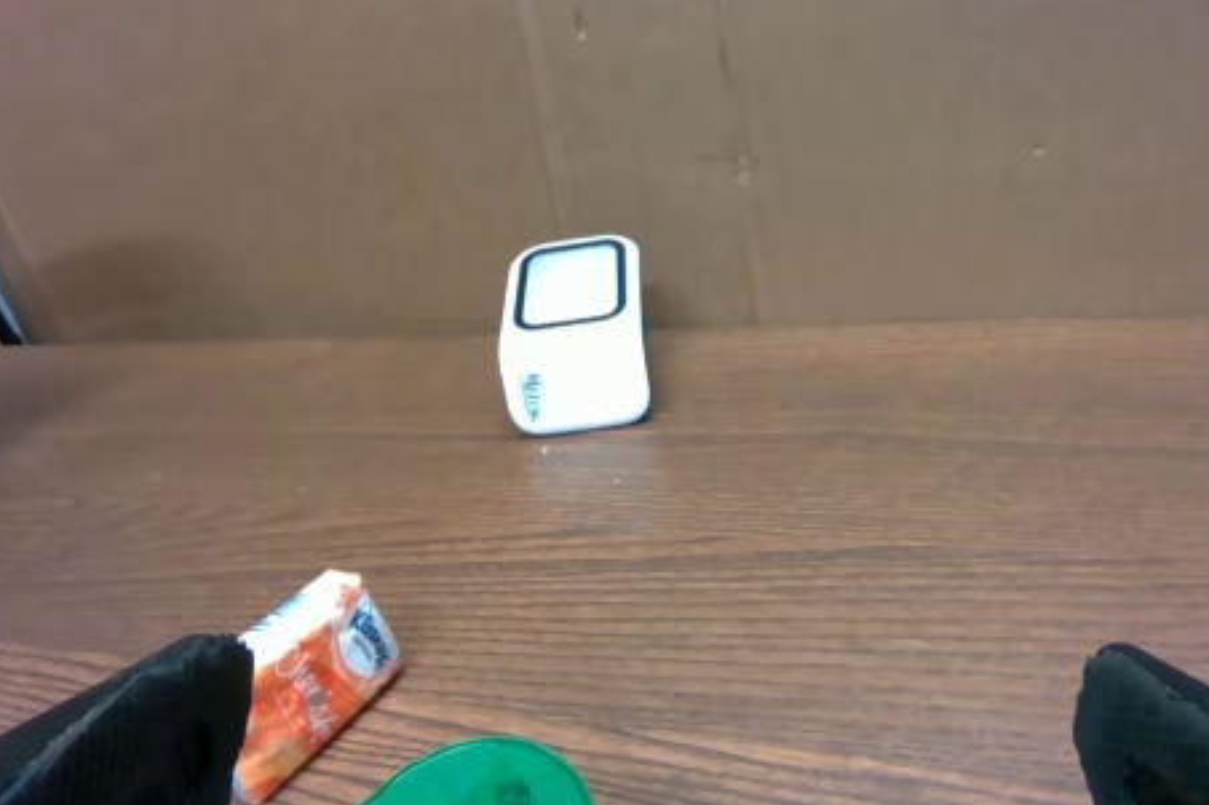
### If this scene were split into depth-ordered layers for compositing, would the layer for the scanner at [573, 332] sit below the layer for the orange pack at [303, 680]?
yes

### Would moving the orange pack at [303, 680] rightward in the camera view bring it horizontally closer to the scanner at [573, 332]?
yes

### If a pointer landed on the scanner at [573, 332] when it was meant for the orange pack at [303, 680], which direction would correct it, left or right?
left

